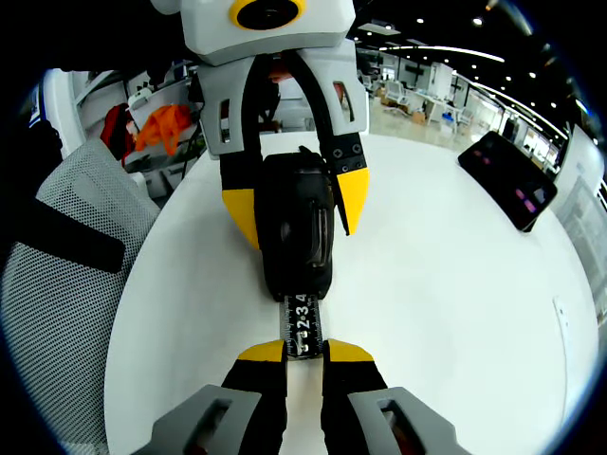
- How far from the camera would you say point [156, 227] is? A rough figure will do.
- 0.22m
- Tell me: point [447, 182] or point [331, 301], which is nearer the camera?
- point [331, 301]
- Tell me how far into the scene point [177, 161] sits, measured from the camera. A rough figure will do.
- 1.09m
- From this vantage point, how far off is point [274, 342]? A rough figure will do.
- 0.10m
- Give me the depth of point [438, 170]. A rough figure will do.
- 0.30m
